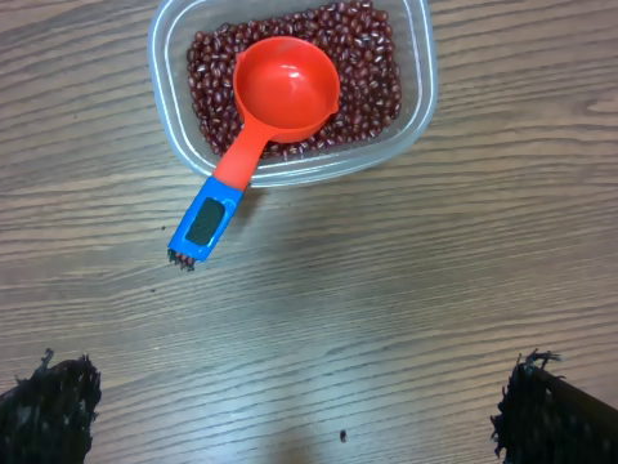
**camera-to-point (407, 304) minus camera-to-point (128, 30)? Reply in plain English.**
By about 1.9 in.

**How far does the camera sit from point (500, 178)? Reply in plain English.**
12.7 in from the camera.

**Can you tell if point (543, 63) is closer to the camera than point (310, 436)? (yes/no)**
yes

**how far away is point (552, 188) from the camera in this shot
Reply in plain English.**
I'd say 12.9 in.

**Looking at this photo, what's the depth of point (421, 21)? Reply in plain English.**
I'd estimate 9.2 in.

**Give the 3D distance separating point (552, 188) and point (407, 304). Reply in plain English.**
Estimated: 5.7 in.

